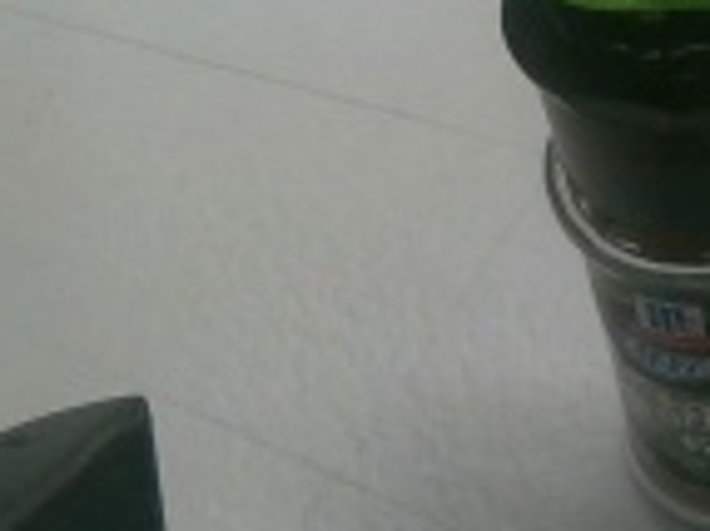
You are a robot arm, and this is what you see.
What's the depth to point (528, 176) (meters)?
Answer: 0.254 m
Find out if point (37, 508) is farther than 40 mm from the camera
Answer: yes
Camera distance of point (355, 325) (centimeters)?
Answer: 24.1 cm
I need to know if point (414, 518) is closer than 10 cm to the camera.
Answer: no
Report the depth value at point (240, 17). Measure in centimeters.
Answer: 33.0 cm
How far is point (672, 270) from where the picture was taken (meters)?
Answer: 0.129 m
